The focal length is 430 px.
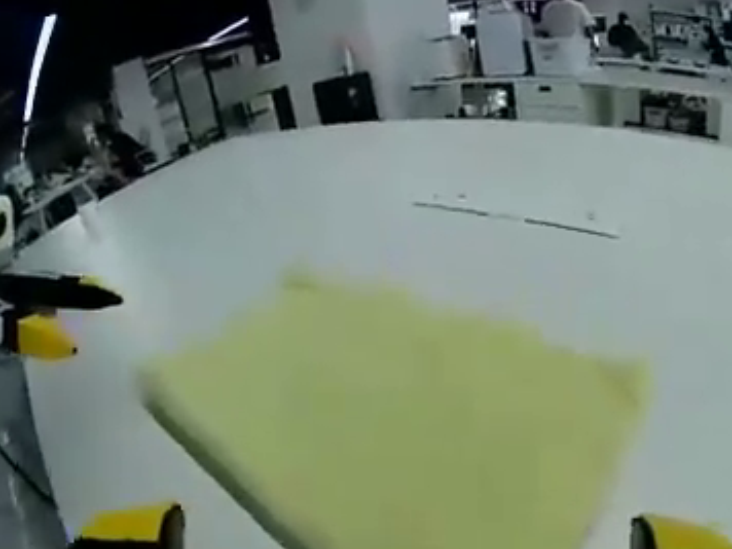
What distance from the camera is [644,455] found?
0.672 feet

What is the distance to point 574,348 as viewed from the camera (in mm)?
298

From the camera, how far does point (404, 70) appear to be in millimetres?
2851

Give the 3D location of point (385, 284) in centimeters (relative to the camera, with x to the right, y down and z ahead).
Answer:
(2.0, 1.1, 43.8)

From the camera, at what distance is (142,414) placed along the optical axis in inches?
13.35

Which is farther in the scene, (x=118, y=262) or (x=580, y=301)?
(x=118, y=262)

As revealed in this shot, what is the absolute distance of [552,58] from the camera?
207.9 centimetres

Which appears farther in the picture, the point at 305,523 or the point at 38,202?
the point at 38,202

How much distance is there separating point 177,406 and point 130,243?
635mm

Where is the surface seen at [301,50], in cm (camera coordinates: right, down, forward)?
(-51.5, -171.8, 298.2)

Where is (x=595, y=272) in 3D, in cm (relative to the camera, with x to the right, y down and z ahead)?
(22.3, -0.5, 38.3)

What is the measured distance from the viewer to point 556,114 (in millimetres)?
2174

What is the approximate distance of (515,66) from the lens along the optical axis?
2256mm

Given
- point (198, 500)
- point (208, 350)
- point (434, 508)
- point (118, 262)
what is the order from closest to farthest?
point (434, 508), point (198, 500), point (208, 350), point (118, 262)

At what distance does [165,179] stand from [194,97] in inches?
203.24

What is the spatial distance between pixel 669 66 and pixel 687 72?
326 mm

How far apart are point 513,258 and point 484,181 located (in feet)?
0.85

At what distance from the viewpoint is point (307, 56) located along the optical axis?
9.738 feet

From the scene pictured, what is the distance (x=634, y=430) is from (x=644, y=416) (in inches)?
0.60

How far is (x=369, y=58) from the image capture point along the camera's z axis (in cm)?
269.1

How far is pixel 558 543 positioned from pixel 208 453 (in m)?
0.24

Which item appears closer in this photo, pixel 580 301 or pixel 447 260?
pixel 580 301

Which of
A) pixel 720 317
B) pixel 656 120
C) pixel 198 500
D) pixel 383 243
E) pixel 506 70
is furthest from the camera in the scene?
pixel 656 120
